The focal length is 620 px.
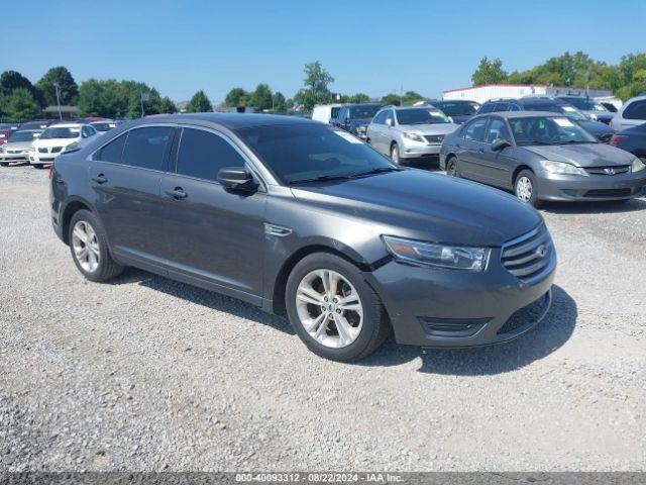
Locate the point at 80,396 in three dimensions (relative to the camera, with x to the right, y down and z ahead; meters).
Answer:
(-1.48, 0.94, 3.77)

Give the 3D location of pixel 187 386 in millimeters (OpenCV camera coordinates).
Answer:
(-854, 904, 3877)

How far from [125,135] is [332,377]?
323 cm

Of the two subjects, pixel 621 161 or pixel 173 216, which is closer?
pixel 173 216

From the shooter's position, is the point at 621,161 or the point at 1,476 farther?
the point at 621,161

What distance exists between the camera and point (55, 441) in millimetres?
3293

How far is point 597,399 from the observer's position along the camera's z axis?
355 cm

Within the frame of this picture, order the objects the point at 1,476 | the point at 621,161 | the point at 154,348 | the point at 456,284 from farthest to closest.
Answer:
the point at 621,161, the point at 154,348, the point at 456,284, the point at 1,476

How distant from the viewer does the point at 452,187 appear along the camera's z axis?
186 inches

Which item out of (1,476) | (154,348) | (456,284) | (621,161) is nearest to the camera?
(1,476)

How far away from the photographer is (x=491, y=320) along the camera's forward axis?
3.75 meters

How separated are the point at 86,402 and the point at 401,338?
194cm

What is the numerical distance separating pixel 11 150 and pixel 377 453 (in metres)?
23.2

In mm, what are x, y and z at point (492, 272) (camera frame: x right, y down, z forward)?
(1023, 180, 3730)

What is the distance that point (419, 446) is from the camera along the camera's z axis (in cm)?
317

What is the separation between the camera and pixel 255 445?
322 centimetres

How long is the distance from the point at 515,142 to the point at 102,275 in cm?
680

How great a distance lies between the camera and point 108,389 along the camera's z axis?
151 inches

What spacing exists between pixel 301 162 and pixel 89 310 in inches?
89.3

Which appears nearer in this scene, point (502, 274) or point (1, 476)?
point (1, 476)

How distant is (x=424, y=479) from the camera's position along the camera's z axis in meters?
2.89

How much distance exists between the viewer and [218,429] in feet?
11.1

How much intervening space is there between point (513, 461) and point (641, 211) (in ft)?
23.7
